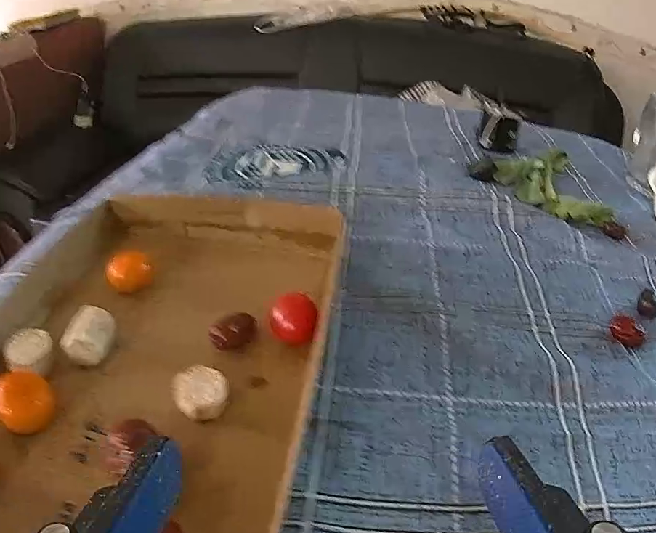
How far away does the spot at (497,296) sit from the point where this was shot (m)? The camera sees the spot at (497,296) at a depth of 0.313 m.
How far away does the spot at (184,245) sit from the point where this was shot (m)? The camera sees the spot at (184,245) at a depth of 0.342 m.
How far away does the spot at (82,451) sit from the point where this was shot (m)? The camera sees the spot at (82,451) at a depth of 0.190 m.
